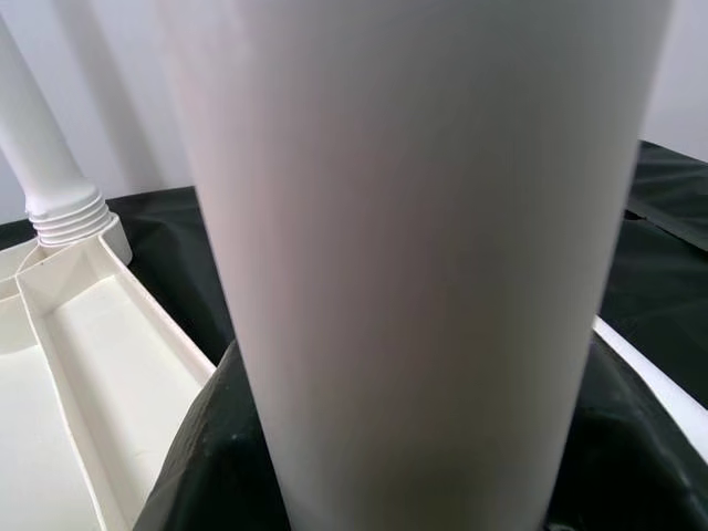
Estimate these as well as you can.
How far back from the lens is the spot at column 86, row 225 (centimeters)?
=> That's 29.2 centimeters.
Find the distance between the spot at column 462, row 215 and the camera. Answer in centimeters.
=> I'd say 4.3 centimeters.
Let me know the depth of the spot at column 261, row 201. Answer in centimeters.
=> The depth is 4.6 centimeters.
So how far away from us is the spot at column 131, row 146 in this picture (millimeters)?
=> 434 millimeters from the camera.
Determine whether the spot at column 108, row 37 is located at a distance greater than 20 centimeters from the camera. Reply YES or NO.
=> YES
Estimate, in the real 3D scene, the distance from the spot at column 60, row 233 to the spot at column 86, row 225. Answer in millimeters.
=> Straight line: 16 millimeters.
